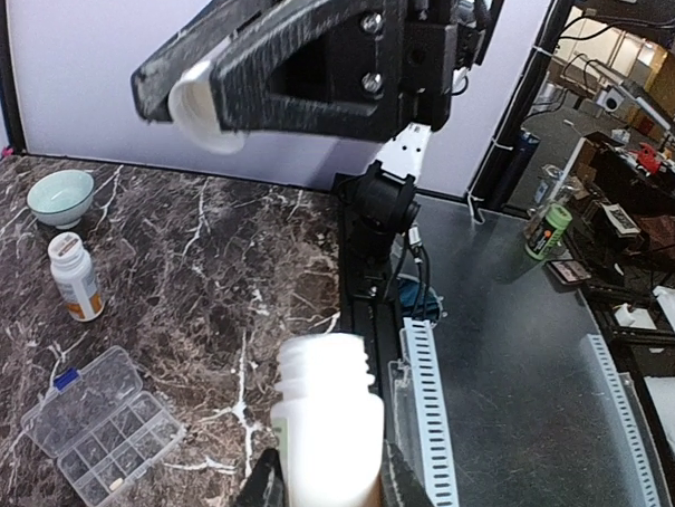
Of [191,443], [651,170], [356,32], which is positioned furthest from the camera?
[651,170]

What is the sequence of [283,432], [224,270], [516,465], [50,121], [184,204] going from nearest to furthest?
[283,432] → [516,465] → [224,270] → [184,204] → [50,121]

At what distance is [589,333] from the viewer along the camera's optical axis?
0.581 m

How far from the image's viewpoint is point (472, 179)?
761 millimetres

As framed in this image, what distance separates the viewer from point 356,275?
54.4 cm

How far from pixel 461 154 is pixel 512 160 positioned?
108 millimetres

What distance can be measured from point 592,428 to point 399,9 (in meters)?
0.588

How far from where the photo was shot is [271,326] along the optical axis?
459 mm

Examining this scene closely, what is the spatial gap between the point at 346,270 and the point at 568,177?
586 mm

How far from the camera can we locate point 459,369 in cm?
47.1

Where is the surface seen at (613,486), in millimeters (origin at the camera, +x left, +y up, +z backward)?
(-391, -322, -371)

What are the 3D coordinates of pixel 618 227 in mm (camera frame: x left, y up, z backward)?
(-2141, 206, -2372)

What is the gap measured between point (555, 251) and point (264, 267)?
0.598 m

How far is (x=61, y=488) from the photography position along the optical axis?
0.826ft

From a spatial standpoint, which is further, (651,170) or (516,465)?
(651,170)

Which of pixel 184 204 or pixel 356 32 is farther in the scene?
pixel 184 204

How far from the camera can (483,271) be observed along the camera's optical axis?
628mm

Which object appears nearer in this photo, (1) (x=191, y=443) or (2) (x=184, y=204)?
(1) (x=191, y=443)

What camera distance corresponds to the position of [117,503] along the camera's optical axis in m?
0.264

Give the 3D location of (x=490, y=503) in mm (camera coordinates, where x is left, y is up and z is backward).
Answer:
(-174, -277, -342)

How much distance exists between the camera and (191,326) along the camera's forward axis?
0.429 m

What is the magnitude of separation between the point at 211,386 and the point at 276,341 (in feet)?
0.319

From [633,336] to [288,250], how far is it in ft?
2.201
